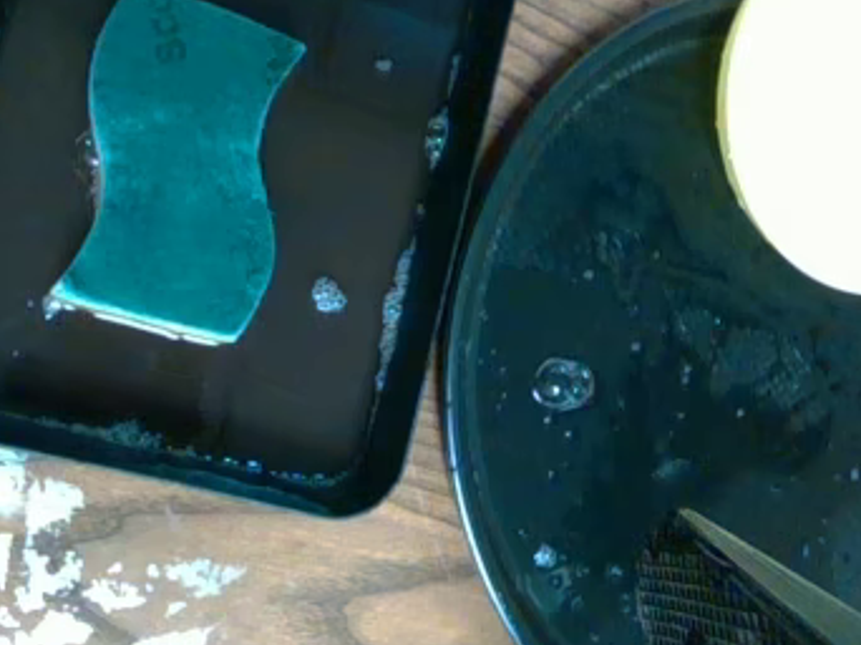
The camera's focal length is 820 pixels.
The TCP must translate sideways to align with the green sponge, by 2.0 in left.
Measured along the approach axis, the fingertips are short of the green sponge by 8.3 in.
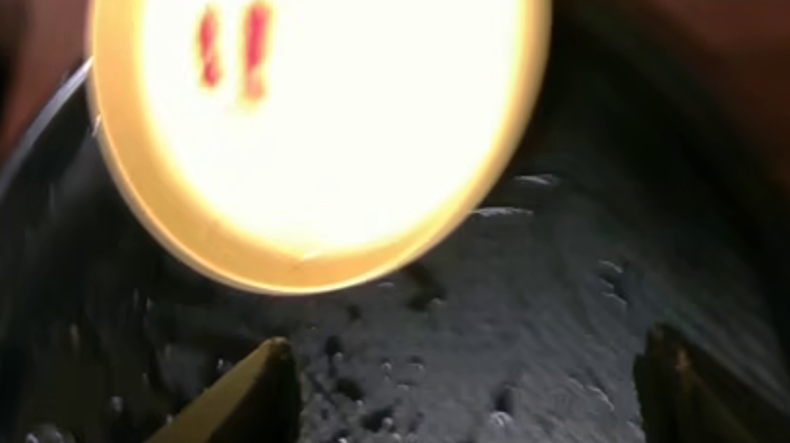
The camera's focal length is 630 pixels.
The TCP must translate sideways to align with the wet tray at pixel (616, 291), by 2.0 in right.
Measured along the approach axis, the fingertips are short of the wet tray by 3.4 in.
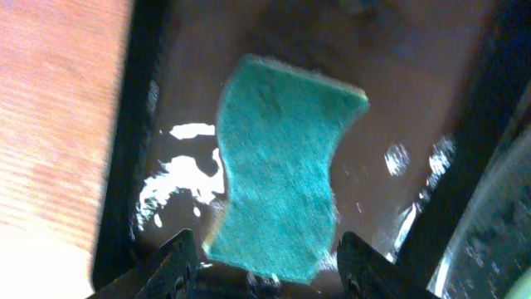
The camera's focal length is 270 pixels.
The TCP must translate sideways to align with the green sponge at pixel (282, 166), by 0.4 in right.
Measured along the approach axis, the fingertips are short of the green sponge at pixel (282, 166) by 2.9 in.
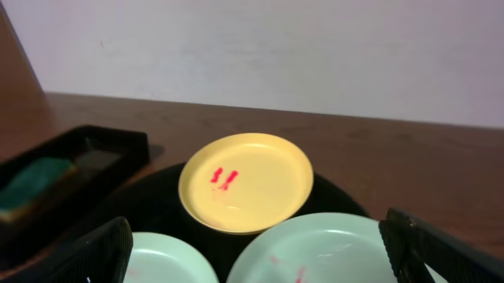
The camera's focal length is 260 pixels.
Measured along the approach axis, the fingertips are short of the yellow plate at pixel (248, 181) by 9.4 in.
